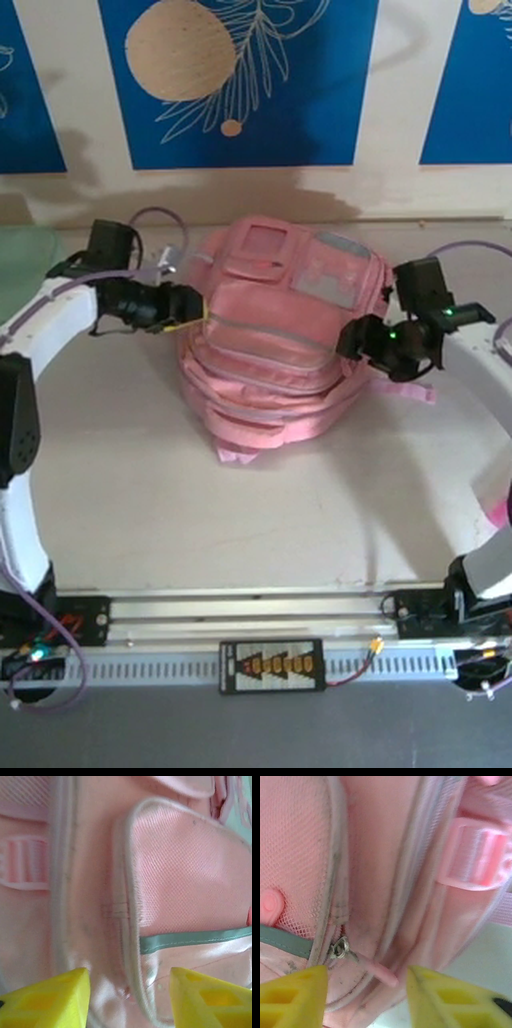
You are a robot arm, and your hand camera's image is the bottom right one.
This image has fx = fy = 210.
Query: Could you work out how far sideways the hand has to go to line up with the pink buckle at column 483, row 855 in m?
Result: Looks like 0.057 m right.
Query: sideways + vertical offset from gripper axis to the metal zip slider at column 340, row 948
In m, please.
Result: You'd go 0.014 m left and 0.005 m up.
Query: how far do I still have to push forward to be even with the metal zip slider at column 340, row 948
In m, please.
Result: 0.013 m more.
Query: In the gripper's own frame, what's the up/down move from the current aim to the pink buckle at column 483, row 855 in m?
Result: Offset is 0.047 m up.
